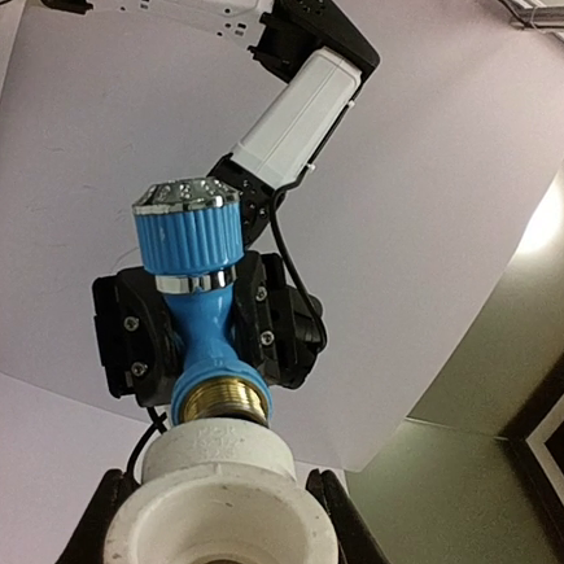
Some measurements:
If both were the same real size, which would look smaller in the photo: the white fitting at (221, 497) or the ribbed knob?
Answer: the ribbed knob
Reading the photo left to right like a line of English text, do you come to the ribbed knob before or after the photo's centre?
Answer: before
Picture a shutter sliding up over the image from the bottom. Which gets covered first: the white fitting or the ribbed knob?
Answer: the white fitting
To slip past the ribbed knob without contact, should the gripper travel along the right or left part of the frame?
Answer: right
